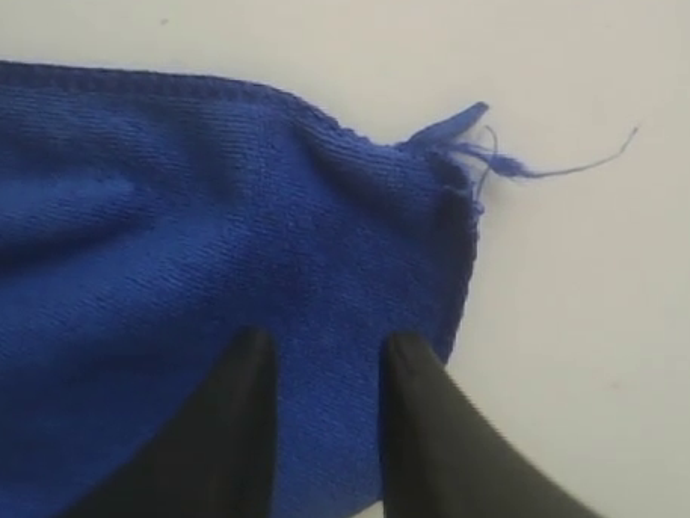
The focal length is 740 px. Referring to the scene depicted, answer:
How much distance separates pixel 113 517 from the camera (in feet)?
0.228

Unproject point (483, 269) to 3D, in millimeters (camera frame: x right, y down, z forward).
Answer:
(36, 3, 195)

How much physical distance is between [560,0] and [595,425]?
110mm

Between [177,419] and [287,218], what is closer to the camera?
[177,419]

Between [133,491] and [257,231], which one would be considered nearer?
[133,491]

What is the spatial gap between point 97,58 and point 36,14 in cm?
1.9

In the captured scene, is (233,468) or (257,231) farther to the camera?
(257,231)

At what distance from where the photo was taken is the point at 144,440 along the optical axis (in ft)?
0.635

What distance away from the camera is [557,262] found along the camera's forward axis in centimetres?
19.5

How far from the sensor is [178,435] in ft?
0.280

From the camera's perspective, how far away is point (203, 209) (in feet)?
0.597

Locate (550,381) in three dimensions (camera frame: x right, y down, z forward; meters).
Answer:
(0.053, 0.032, 0.200)

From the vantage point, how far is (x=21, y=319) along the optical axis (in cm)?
18.2

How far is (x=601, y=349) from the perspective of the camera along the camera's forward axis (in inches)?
7.84

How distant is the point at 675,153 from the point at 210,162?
0.117 m

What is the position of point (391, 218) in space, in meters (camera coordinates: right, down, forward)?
(0.012, -0.010, 0.186)

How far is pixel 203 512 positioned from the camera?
2.79 inches

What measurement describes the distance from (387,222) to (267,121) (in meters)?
0.039

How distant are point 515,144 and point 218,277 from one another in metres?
0.082

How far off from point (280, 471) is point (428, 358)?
0.100m

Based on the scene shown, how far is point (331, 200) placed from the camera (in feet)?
0.607
